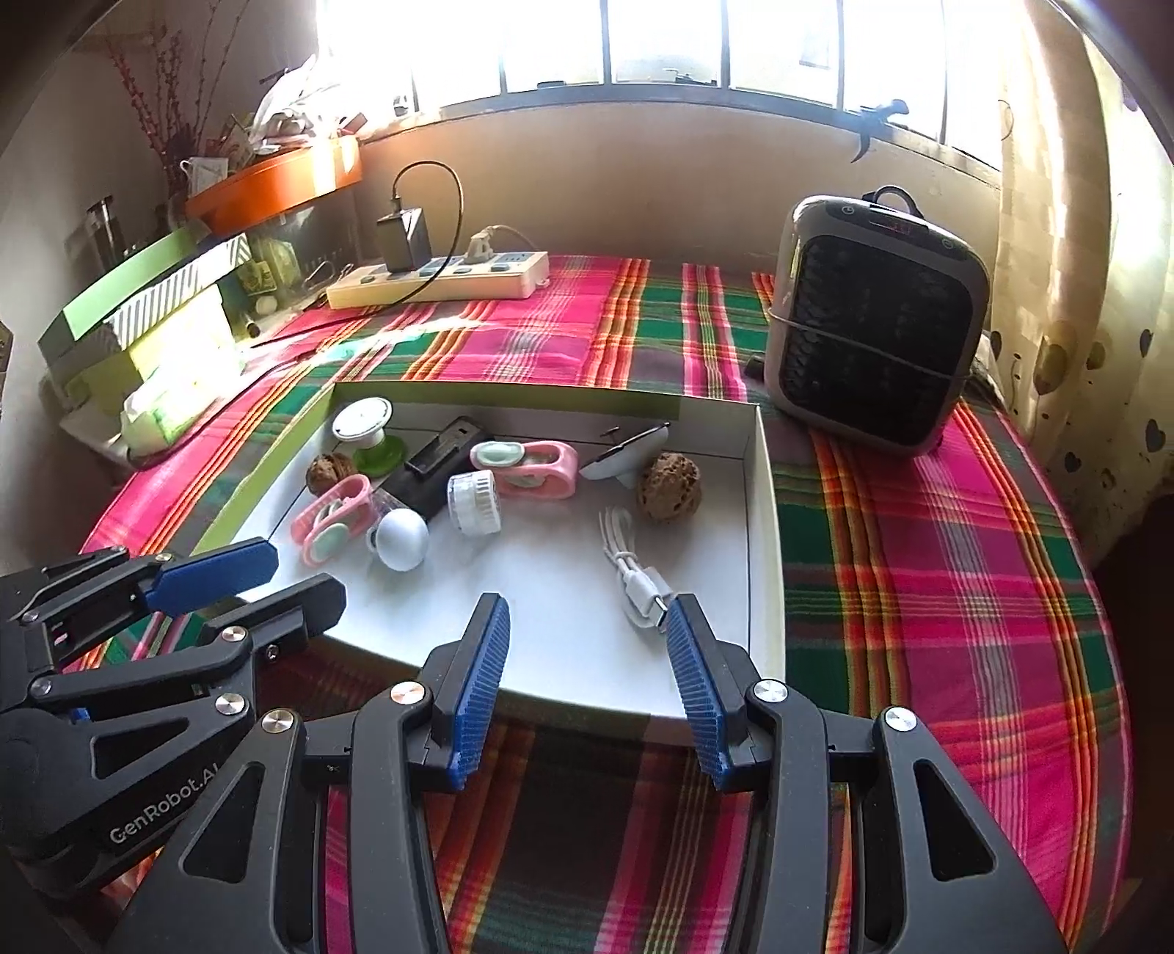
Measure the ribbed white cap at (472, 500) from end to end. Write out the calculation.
True span ≈ 2.7 cm
Endpoints: (467, 473), (479, 536)
Span in pixels = √((479 − 467)² + (536 − 473)²) = 64 px
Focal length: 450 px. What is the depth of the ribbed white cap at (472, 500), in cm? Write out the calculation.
Depth = focal length × true span ÷ span in pixels = 450 × 2.7 ÷ 64 = 19.0 cm
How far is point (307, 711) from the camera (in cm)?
14.1
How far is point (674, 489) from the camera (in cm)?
17.9
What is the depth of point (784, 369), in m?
0.225
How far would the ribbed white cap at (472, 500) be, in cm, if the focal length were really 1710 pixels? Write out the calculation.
Depth = focal length × true span ÷ span in pixels = 1710 × 2.7 ÷ 64 = 72.1 cm
